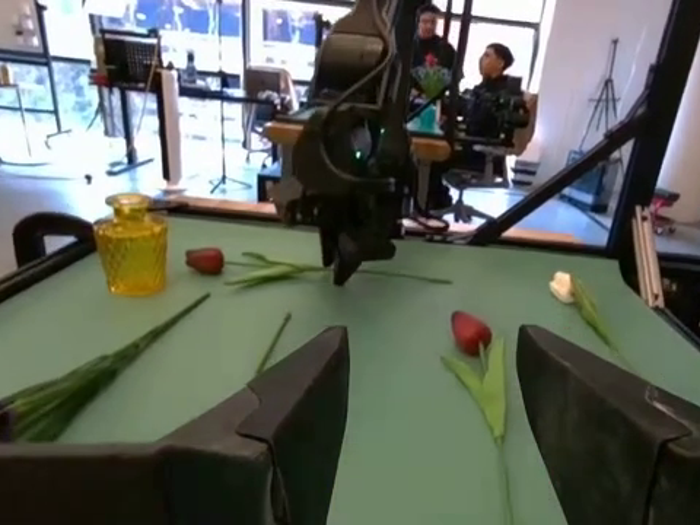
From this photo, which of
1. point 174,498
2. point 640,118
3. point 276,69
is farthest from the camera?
point 276,69

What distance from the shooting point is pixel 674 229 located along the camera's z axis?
12.158 ft

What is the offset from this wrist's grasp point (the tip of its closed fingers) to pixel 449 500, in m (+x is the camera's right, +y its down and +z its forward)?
(0.043, 0.129, 0.181)

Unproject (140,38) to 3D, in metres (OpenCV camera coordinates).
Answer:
(-1.523, -1.638, 3.589)

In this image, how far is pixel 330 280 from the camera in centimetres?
58.8

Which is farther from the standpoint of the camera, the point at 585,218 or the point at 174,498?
the point at 585,218

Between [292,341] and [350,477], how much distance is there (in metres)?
0.171

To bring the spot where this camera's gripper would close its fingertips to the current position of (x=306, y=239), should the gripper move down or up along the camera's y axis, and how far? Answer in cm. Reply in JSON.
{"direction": "up", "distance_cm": 5.4}

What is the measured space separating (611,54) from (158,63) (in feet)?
12.889

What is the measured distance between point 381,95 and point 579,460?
435 millimetres

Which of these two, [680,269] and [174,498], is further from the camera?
[680,269]

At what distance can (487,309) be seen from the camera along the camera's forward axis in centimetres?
53.6

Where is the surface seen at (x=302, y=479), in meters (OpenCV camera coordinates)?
(-0.007, 0.033, 0.072)

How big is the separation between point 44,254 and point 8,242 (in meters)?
2.592

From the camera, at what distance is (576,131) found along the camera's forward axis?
4.477 m

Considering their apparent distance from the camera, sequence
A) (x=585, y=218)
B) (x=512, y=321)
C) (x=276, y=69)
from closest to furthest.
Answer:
(x=512, y=321)
(x=276, y=69)
(x=585, y=218)

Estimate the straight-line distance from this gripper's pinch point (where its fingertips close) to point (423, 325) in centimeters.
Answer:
39.5

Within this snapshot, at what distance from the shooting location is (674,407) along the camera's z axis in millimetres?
63

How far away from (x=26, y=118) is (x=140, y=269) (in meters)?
4.614

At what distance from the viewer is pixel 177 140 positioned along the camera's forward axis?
382.5cm

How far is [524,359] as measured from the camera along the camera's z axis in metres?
0.098

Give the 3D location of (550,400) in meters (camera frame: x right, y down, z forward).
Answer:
(0.038, 0.026, 0.085)

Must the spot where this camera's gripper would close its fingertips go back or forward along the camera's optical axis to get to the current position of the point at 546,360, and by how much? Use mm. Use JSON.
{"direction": "back", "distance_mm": 22}

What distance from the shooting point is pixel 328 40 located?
47.5cm

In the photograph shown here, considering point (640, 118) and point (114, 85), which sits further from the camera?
point (114, 85)

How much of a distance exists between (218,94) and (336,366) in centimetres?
406.0

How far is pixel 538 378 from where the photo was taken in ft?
0.296
